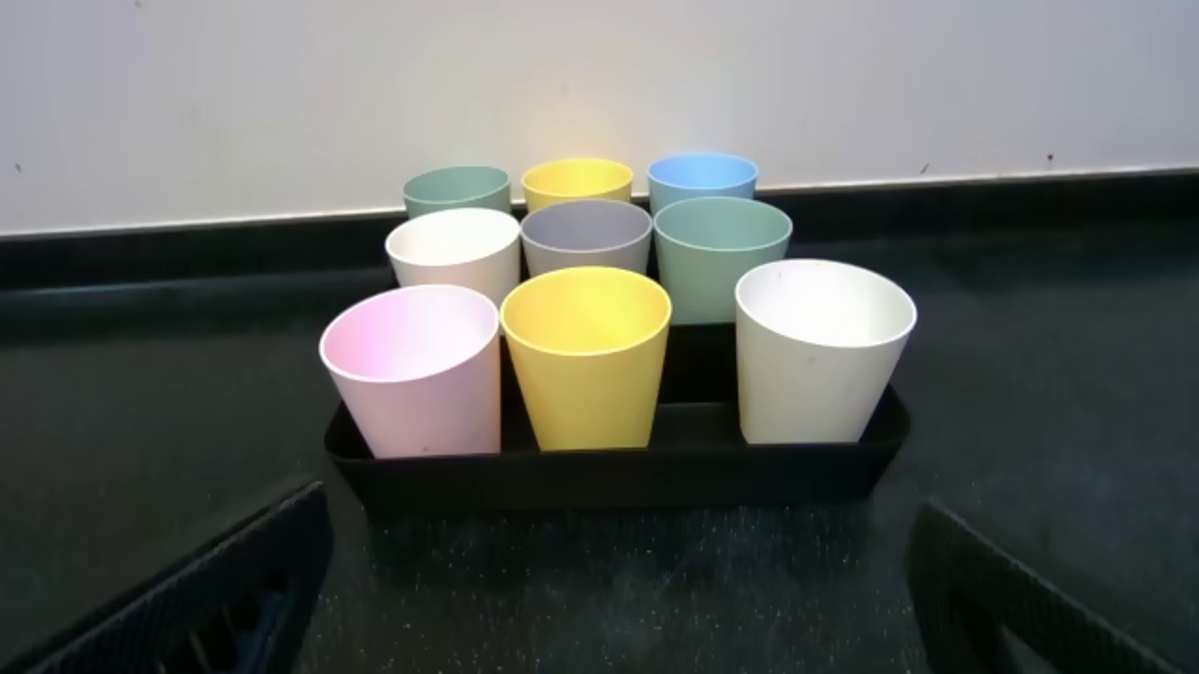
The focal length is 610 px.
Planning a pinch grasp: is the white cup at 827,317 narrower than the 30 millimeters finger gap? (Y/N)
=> N
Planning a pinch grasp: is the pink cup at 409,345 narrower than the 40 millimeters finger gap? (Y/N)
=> N
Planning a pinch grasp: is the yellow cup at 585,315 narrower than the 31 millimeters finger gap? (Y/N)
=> N
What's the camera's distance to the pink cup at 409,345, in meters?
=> It's roughly 0.292 meters from the lens.
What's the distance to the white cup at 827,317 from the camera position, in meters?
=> Its depth is about 0.296 meters.
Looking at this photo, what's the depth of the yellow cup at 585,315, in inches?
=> 12.1 inches.
